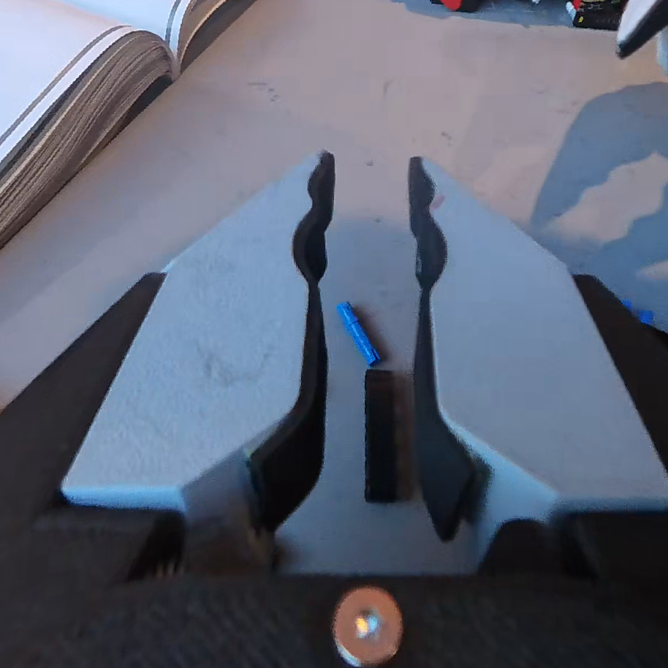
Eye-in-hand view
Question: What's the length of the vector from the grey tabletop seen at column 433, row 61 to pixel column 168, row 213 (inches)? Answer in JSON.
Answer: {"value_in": 6.5}

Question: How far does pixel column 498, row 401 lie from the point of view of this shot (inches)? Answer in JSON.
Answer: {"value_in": 3.0}

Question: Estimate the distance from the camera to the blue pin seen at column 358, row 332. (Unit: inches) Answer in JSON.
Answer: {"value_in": 7.9}

